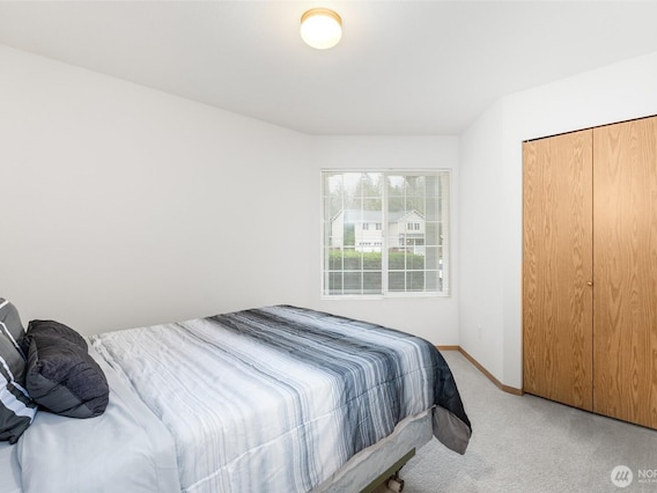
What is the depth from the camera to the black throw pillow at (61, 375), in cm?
117.0
